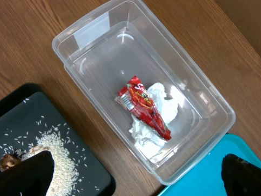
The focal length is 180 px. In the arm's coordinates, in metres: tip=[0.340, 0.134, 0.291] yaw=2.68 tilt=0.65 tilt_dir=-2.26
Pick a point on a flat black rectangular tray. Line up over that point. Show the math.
Flat black rectangular tray: pixel (2, 122)
Where the gripper would land: (114, 137)
Error right in the picture: about -0.228 m
Error up in the picture: about 0.027 m
Picture right, in the arm's axes = (cos(yaw), sin(yaw)) = (cos(2.68), sin(2.68)) = (-0.895, 0.445)
Picture up, in the arm's axes = (-sin(yaw), cos(yaw)) = (-0.445, -0.895)
Move = error right * picture right + error up * picture up = -0.228 * (-0.895, 0.445) + 0.027 * (-0.445, -0.895) = (0.192, -0.126) m
Goal = tip + move = (0.340, 0.134) + (0.192, -0.126) = (0.532, 0.008) m
Length of the move = sqrt(0.192^2 + (-0.126)^2) = 0.230 m
Already lined up (within 0.02 m)? 0.230 >= 0.02, so no
